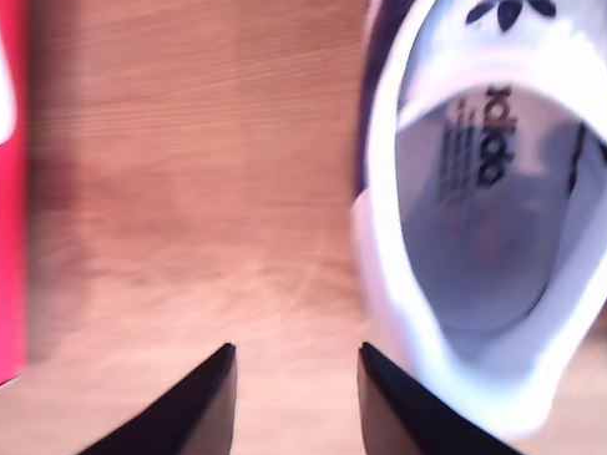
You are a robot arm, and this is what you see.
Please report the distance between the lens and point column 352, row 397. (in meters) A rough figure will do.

Approx. 0.24 m

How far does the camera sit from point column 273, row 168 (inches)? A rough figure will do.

Approx. 9 in

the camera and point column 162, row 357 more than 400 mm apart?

No

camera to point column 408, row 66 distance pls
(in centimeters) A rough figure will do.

Approx. 15 cm

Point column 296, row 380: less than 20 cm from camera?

No

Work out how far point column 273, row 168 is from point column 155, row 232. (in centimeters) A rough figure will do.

Approx. 6 cm

